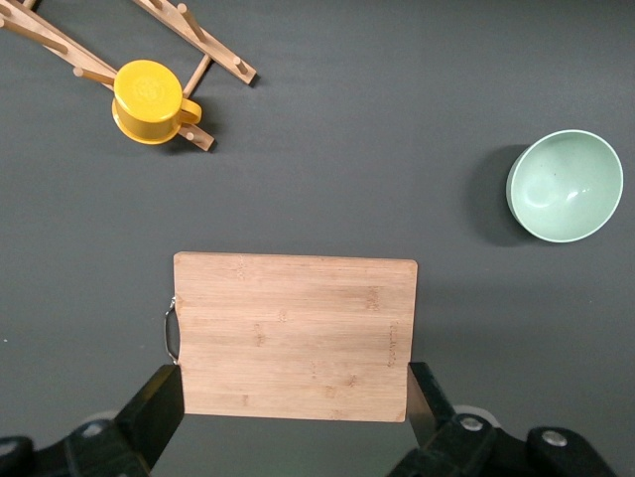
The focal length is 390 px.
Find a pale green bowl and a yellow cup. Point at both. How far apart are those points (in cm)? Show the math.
Pale green bowl: pixel (566, 185), depth ~ 50.2 cm
Yellow cup: pixel (150, 99), depth ~ 39.8 cm
Gap in the image plane ~ 50.6 cm
Depth gap = 50.2 - 39.8 = 10.4 cm
Straight-line distance = sqrt(gap in the image plane**2 + depth gap**2) = sqrt(50.6**2 + 10.4**2) = 51.7 cm
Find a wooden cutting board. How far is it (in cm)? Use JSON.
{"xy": [293, 333], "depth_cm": 53.6}
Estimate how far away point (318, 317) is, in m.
0.531
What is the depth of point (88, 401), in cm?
56.7
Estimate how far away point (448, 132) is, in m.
0.500
